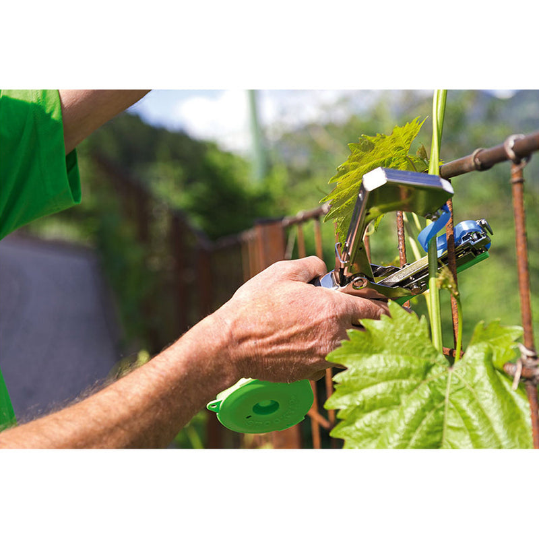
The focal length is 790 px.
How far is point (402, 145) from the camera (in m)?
0.534
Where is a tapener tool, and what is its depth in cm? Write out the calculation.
Pixel: (360, 283)
Edges: (235, 430), (449, 184)
Apparent span = √((449 - 235)² + (430 - 184)²) = 326 px
Actual span ≈ 22.0 cm
Distance = focal length · actual span / apparent span = 790 · 22.0 / 326 = 53.3 cm
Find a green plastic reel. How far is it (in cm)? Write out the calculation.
Pixel: (263, 405)
Edges: (209, 409), (312, 399)
Apparent span = √((312 - 209)² + (409 - 399)²) = 103 px
Actual span ≈ 7.7 cm
Distance = focal length · actual span / apparent span = 790 · 7.7 / 103 = 59.1 cm
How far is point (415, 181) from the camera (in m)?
0.463
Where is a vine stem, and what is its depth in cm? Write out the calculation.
Pixel: (433, 249)
Edges: (435, 346), (437, 89)
Apparent span = √((437 - 435)² + (346 - 89)²) = 257 px
Actual span ≈ 16.2 cm
Distance = focal length · actual span / apparent span = 790 · 16.2 / 257 = 49.8 cm
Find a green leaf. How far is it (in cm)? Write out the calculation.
Pixel: (426, 389)
Edges: (335, 376), (527, 403)
Apparent span = √((527 - 335)² + (403 - 376)²) = 194 px
Actual span ≈ 11.2 cm
Distance = focal length · actual span / apparent span = 790 · 11.2 / 194 = 45.6 cm
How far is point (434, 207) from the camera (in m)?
0.484
